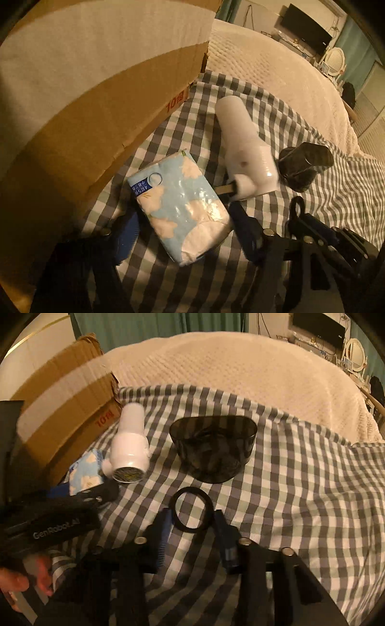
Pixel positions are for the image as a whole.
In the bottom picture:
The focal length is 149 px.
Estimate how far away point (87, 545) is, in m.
0.11
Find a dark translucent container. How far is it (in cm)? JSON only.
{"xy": [213, 448], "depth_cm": 11.8}
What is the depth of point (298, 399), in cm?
17.0
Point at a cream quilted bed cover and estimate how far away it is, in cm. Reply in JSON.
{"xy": [240, 368], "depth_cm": 19.1}
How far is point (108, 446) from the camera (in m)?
0.17
